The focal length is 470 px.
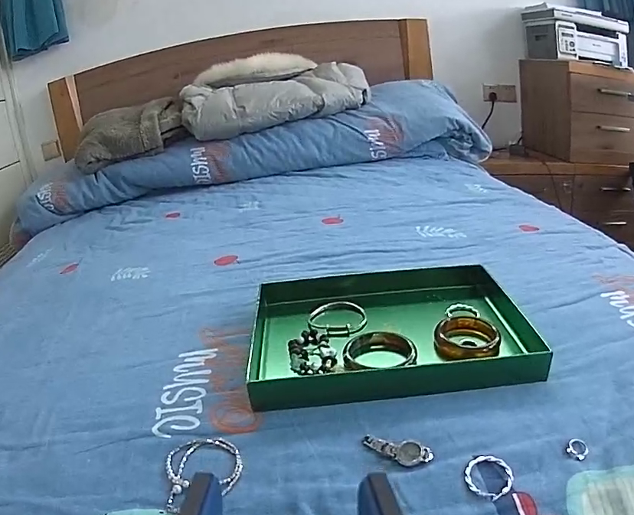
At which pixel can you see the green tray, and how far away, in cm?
(397,382), 41.4 cm

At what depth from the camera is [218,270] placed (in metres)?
0.768

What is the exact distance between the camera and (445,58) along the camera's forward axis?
1.896 meters

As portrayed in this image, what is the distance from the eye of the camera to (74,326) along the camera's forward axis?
2.126ft

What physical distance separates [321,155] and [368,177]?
216 millimetres

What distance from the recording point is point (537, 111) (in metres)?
1.871

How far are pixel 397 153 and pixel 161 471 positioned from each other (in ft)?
4.266

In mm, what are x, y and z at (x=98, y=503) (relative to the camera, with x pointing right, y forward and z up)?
(-187, 328, -201)

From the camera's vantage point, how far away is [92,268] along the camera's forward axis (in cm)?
87.0

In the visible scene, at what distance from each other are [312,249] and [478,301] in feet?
1.035

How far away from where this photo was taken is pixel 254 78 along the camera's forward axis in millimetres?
1501

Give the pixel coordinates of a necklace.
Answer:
[204, 461]

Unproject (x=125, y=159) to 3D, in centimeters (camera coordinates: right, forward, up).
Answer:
(-59.5, 139.6, 33.5)

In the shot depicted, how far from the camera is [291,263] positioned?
2.506ft

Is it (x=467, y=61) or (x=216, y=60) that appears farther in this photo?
(x=467, y=61)

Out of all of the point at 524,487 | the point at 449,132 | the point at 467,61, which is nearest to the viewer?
the point at 524,487

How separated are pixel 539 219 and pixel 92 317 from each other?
2.831 ft

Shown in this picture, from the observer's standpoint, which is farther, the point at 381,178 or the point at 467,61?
the point at 467,61

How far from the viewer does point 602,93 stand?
63.02 inches
